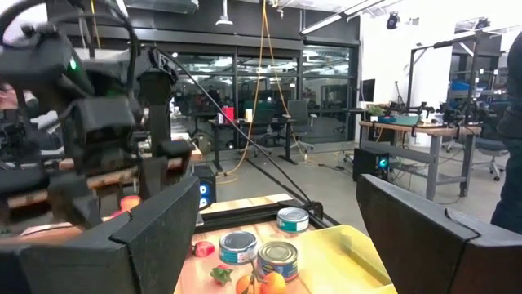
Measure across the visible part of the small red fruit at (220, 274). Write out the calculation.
Physical size ≈ 3.6 cm
Edges: (213, 279), (231, 269)
Apparent size = sqrt((231 - 213)^2 + (279 - 269)^2) = 21 px
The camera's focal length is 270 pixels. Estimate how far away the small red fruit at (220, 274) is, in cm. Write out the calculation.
Distance from the camera = focal length * physical size / apparent size = 270 * 3.6 / 21 = 46.3 cm
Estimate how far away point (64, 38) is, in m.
0.265
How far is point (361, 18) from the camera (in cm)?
545.9
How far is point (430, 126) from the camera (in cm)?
296.5
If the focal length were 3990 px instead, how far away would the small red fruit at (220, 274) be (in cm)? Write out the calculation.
Distance from the camera = focal length * physical size / apparent size = 3990 * 3.6 / 21 = 684.0 cm
